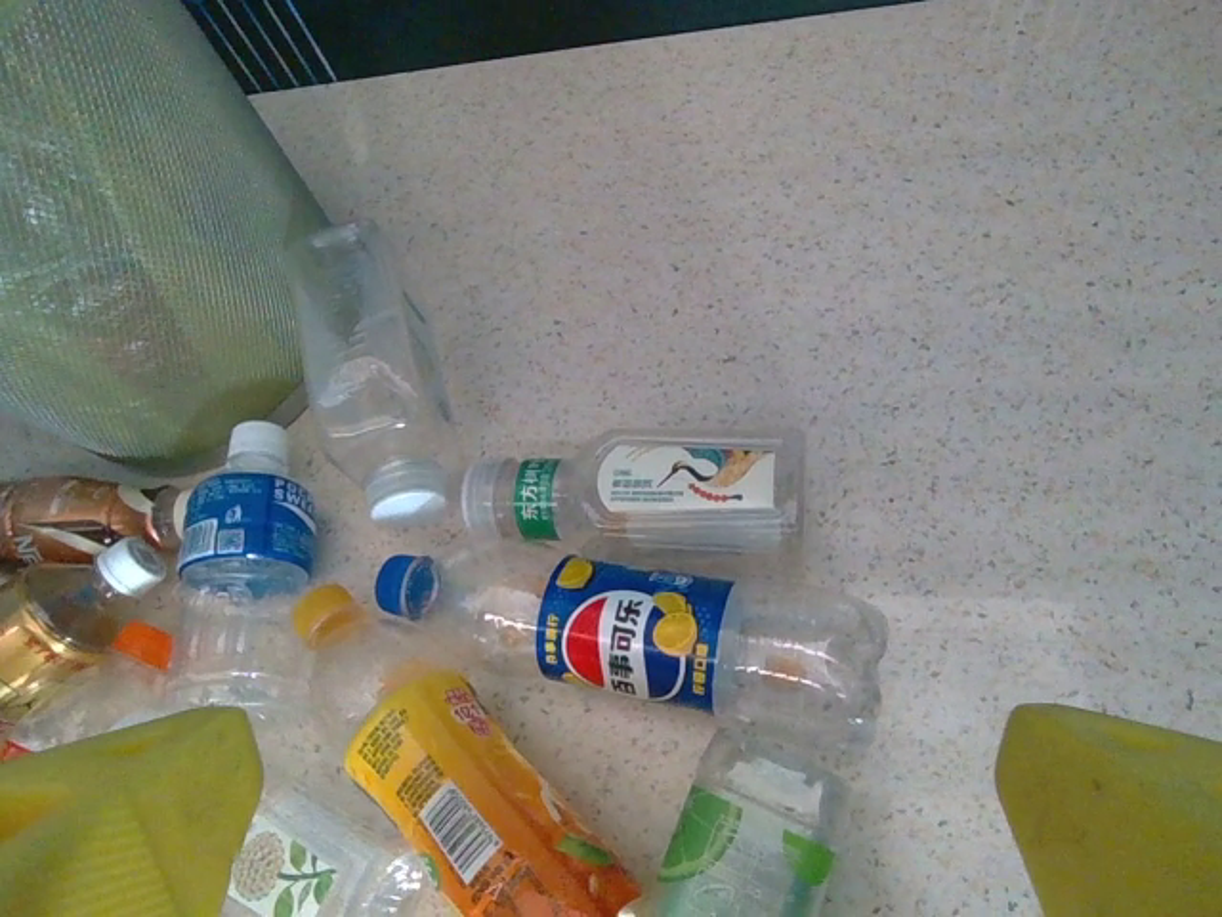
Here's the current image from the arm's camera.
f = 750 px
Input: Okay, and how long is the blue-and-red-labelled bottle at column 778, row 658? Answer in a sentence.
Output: I make the blue-and-red-labelled bottle at column 778, row 658 about 22.7 cm.
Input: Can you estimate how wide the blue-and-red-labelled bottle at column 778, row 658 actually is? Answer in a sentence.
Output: I'd estimate 5.3 cm.
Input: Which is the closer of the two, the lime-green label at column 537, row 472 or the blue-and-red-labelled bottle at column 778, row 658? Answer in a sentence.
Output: The blue-and-red-labelled bottle is in front.
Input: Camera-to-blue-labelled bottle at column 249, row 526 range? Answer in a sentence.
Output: The camera is 36.6 cm from the blue-labelled bottle at column 249, row 526.
